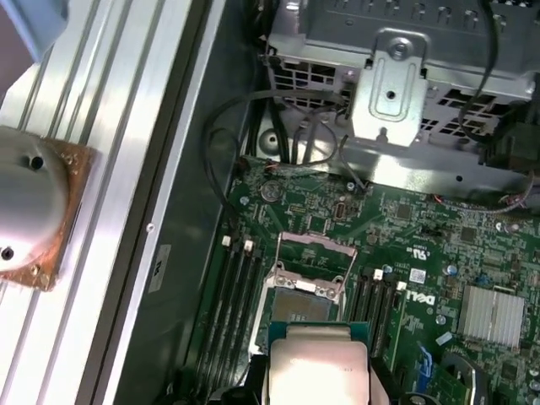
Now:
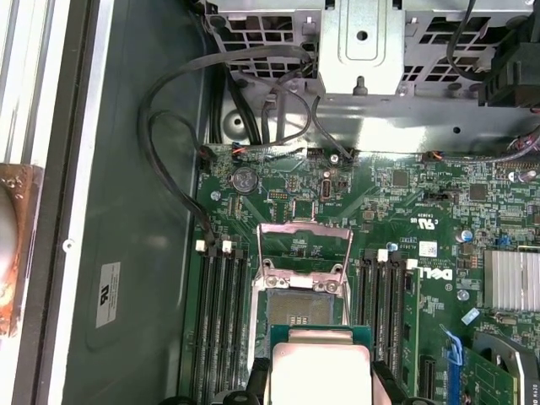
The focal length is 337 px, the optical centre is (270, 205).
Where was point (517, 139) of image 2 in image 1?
[508, 195]
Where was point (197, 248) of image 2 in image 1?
[223, 242]
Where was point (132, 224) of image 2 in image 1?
[183, 216]
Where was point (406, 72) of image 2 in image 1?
[423, 123]
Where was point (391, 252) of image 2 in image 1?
[386, 273]
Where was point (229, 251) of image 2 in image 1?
[249, 249]
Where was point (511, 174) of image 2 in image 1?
[499, 224]
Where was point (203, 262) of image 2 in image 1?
[225, 255]
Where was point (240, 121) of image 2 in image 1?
[275, 139]
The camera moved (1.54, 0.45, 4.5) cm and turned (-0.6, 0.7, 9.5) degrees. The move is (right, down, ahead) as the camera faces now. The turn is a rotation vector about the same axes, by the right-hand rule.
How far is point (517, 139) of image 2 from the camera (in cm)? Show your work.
Same point in image 1: (508, 195)
Lens distortion: small
Without the rotation = (508, 195) rotated by (0.6, -0.7, -9.5) degrees = (497, 153)
Disparity in x = 497 - 517 = -20 px
Pixels from centre = 497 - 270 = 227 px
Depth = (focal length · move right - pixels from centre · move ahead) / disparity = (337 · 1.54 - 227 · 4.5) / (-20) = (518.98 - 1021.5) / (-20) = -502.52 / (-20) = 25.1 cm
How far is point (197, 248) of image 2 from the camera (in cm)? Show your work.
Same point in image 1: (223, 242)
Lens distortion: small
Without the rotation = (223, 242) rotated by (0.6, -0.7, -9.5) degrees = (225, 246)
Disparity in x = 225 - 197 = 28 px
Pixels from centre = 225 - 270 = -45 px
Depth = (focal length · move right - pixels from centre · move ahead) / disparity = (337 · 1.54 - (-45) · 4.5) / 28 = (518.98 - (-202.5)) / 28 = 721.48 / 28 = 25.8 cm
